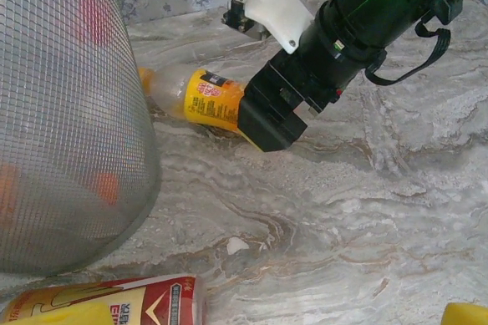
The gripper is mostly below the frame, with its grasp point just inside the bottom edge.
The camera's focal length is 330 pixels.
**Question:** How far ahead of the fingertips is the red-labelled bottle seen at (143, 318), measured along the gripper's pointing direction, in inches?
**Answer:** About 4.0 inches

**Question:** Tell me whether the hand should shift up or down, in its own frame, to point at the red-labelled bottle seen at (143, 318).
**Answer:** Down

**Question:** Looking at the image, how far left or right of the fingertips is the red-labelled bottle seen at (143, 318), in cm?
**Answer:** 9.3 centimeters to the left

